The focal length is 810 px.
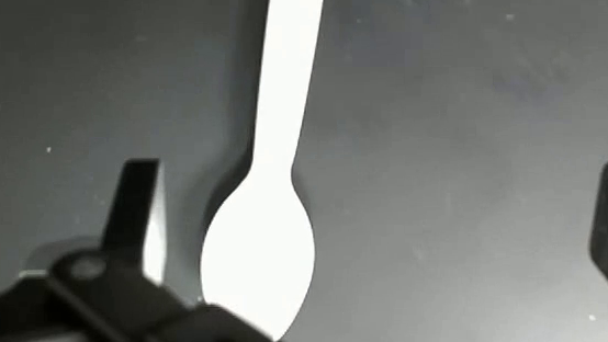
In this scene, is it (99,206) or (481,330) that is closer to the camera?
(99,206)

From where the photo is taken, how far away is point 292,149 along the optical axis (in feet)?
0.733

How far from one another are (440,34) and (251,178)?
0.064 m

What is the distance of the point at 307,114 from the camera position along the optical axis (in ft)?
0.731

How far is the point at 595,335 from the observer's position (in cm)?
25.9

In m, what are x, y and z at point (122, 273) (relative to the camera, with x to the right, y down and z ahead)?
(-0.026, 0.015, 0.115)

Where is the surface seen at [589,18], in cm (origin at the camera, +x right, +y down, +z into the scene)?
(7.5, -4.1, 21.7)

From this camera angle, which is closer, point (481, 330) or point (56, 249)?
point (56, 249)

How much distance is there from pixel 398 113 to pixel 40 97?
0.324 feet

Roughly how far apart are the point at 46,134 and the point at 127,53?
3.4 centimetres

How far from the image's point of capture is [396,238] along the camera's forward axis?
0.789ft

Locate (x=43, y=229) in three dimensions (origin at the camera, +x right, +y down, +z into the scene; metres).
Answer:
(-0.076, 0.017, 0.232)

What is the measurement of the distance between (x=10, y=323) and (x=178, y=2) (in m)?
0.117

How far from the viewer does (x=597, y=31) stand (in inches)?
8.59

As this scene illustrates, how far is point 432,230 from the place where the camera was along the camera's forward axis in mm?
240

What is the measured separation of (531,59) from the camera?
220mm

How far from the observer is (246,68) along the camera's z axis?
0.216m

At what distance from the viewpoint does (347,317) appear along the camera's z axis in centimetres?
25.1

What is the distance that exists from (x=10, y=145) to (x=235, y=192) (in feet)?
0.212

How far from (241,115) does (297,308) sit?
6.3 cm
